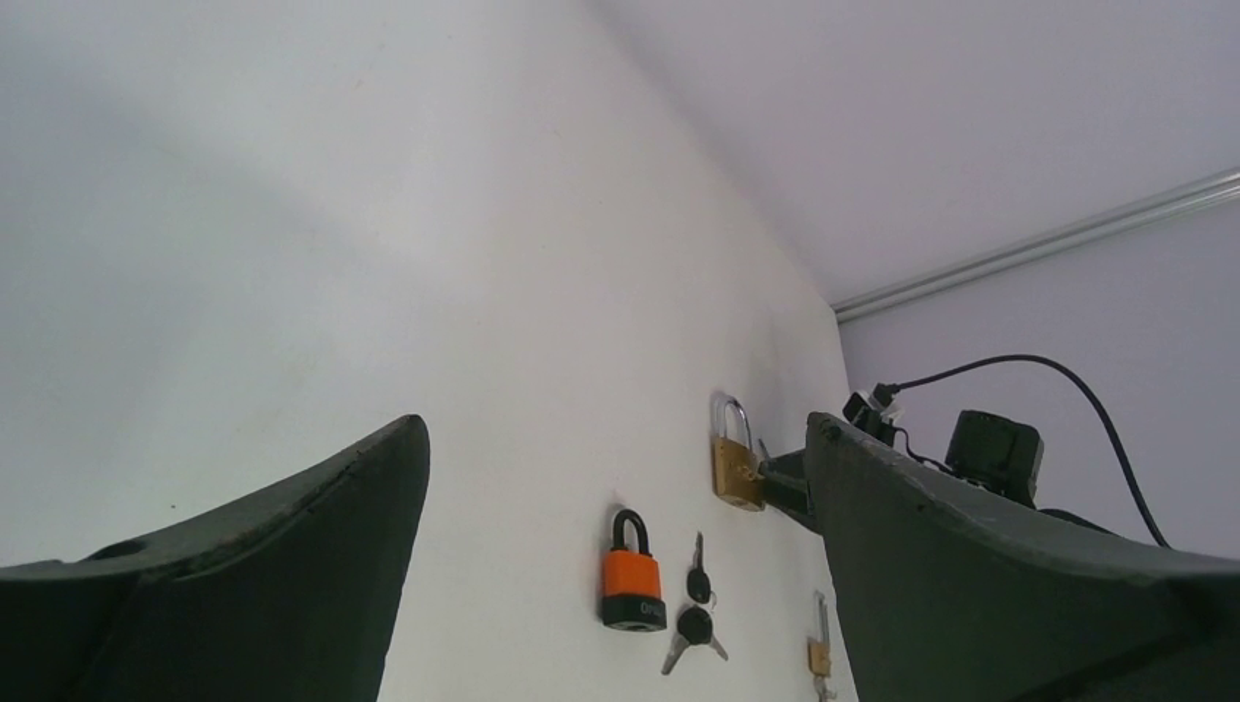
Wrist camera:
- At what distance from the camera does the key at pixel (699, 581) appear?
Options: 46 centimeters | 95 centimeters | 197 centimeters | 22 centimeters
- 46 centimeters
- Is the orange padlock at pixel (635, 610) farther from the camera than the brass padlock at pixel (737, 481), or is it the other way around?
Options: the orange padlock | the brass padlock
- the brass padlock
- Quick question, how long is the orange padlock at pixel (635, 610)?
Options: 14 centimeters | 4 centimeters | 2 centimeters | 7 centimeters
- 7 centimeters
